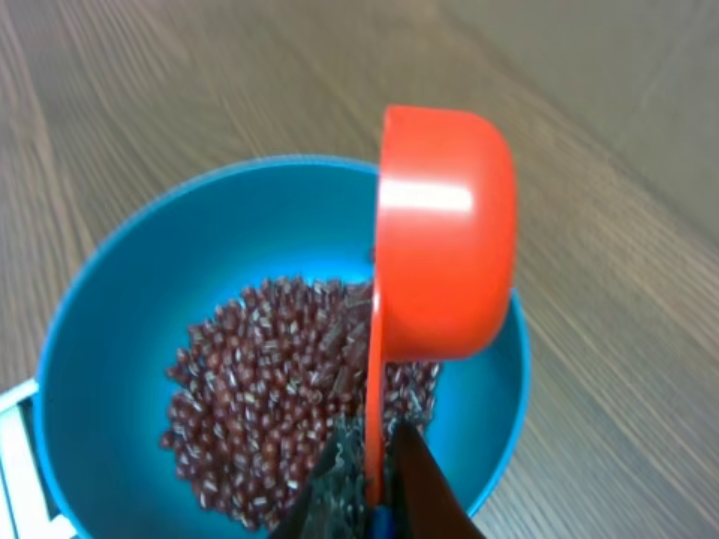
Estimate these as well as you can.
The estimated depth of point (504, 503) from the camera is 24 cm.
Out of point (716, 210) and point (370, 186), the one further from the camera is point (716, 210).
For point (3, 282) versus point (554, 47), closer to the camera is point (3, 282).
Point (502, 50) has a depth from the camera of 44 cm.
